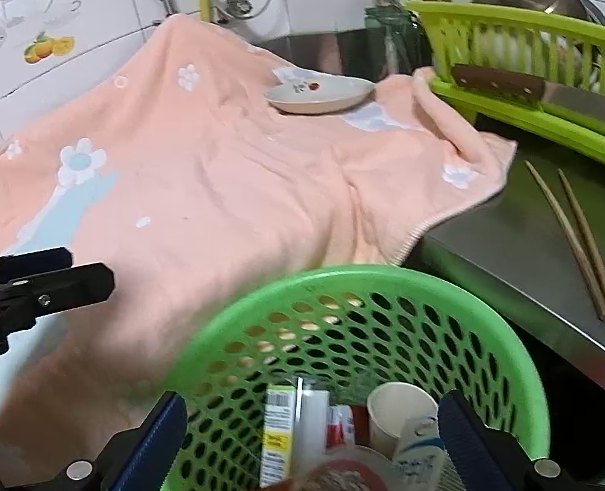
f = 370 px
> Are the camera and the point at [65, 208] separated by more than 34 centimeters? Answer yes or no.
Yes.
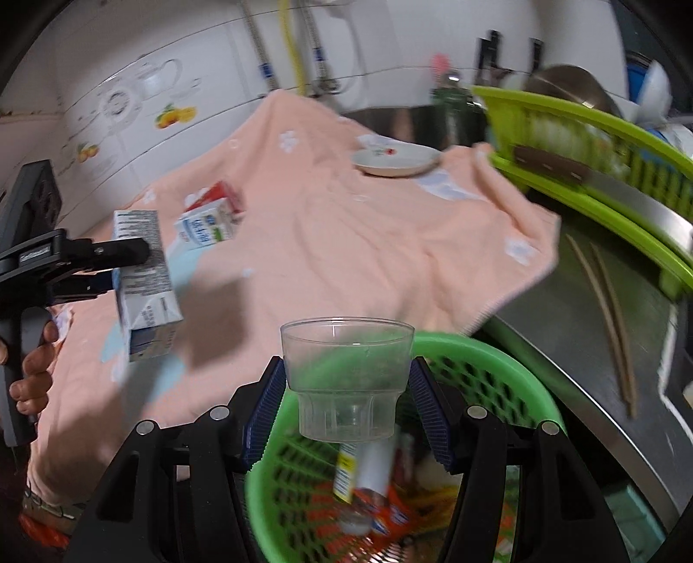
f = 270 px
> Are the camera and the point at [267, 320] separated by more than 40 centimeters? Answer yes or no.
No.
